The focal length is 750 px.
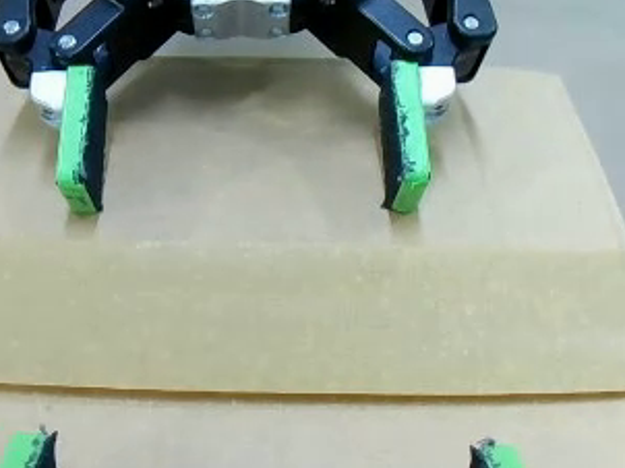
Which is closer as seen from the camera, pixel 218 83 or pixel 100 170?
pixel 100 170

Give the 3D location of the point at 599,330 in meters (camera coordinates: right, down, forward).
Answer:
(0.073, 0.023, 0.180)

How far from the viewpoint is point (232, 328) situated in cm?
17.5

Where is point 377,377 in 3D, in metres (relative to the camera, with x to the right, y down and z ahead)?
(0.015, 0.032, 0.167)

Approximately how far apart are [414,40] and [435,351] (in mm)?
92

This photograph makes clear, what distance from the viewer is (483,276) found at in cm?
19.1

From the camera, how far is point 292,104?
24.3 cm

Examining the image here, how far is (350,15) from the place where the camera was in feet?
0.720

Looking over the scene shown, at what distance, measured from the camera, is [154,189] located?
0.209m

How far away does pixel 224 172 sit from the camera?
21.5 centimetres

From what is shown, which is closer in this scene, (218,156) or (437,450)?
(437,450)

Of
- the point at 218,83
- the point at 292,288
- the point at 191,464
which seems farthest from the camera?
the point at 218,83

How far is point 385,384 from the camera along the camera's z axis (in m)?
0.166

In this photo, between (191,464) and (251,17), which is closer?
(191,464)

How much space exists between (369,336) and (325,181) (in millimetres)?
56

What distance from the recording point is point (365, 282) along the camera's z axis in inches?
7.36

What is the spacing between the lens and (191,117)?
237mm

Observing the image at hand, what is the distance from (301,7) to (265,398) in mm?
123

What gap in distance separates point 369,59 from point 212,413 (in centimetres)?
12.0

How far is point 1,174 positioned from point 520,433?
0.523ft

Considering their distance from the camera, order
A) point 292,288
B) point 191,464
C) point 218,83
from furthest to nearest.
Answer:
point 218,83, point 292,288, point 191,464

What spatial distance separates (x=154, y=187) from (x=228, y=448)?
0.281 ft

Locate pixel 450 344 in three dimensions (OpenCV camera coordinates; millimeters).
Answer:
(33, 26, 175)
